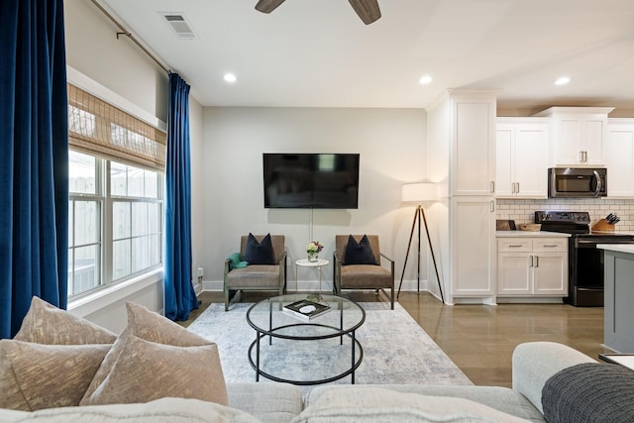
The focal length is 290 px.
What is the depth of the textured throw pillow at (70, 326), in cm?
94.6
